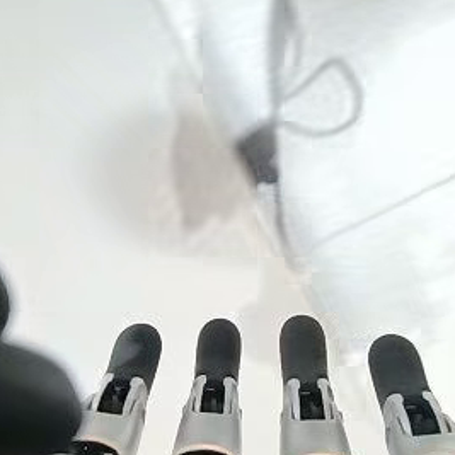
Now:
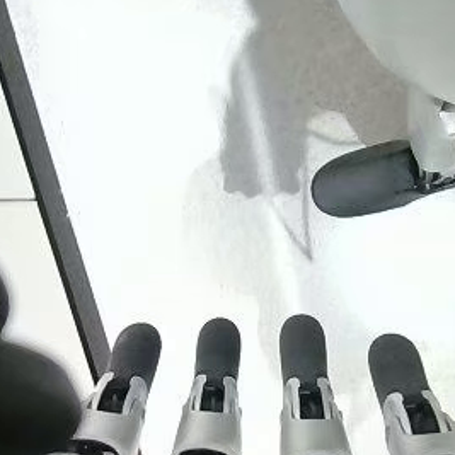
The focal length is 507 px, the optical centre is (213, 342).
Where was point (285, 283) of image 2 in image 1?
[437, 3]
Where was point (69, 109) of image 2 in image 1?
out of view
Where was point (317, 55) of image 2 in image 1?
out of view
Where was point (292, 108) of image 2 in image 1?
out of view
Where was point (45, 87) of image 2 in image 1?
out of view
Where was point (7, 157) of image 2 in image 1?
out of view
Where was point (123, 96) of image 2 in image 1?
out of view
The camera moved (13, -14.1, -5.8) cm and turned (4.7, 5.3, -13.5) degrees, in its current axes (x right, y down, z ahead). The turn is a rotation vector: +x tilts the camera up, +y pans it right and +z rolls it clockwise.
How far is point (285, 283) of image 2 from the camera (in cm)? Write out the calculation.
In image 1: (437, 3)
Lens distortion: small
Without the rotation = (437, 3) rotated by (-4.7, -5.3, 13.5) degrees = (436, 122)
Shift in y = 122 - 283 = -161 px
Pixels from centre = 122 - 342 = -220 px
Depth = (focal length · move down - pixels from centre · move ahead) / shift = (507 · (-14.1) - (-220) · (-5.8)) / (-161) = (-7148.7 - 1276) / (-161) = -8424.7 / (-161) = 52.3 cm
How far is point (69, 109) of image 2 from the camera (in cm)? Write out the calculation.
In image 1: out of view, so can't triangulate
Estimated depth ≈ 53.1 cm
